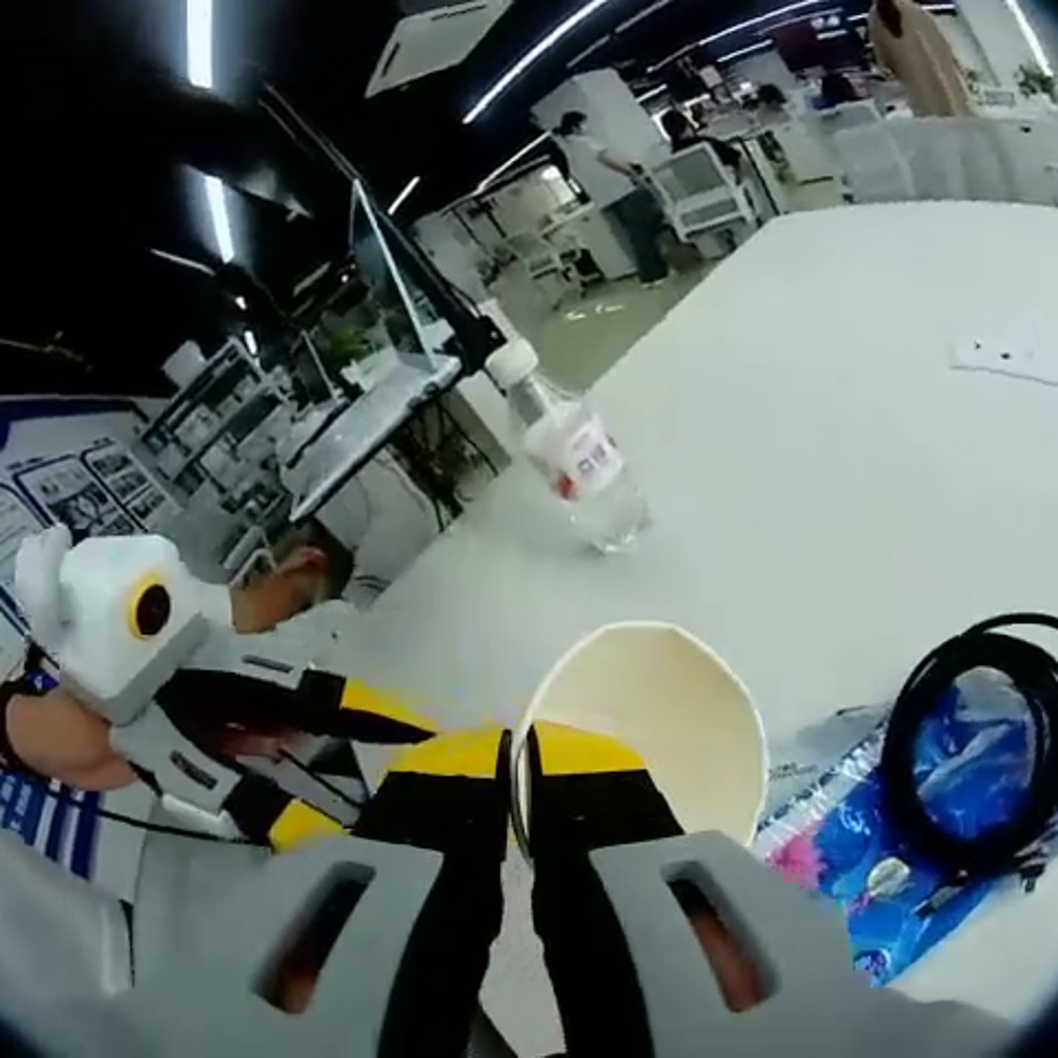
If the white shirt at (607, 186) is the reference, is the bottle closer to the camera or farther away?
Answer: Closer.
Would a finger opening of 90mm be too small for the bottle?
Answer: No.
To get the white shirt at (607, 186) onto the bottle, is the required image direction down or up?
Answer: Down.
